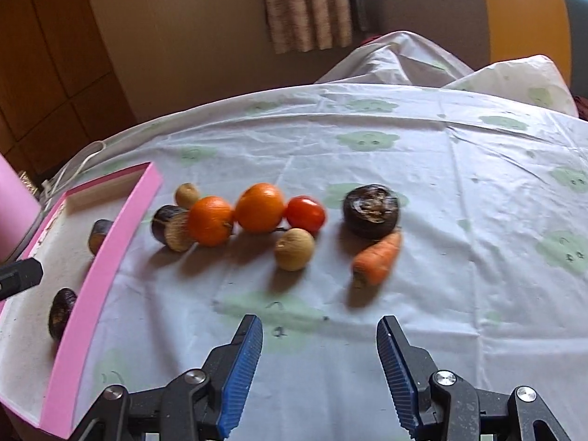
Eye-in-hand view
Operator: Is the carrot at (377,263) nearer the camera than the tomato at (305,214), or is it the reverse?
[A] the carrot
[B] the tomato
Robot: [A]
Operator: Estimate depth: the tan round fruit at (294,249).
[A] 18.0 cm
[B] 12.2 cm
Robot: [A]
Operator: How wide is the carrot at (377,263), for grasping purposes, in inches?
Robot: 0.8 in
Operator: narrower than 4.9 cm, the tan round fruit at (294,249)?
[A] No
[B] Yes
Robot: [B]
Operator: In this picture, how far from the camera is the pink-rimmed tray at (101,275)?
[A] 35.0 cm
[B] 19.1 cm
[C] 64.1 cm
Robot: [B]
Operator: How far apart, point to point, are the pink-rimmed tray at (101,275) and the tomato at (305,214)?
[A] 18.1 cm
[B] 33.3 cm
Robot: [A]
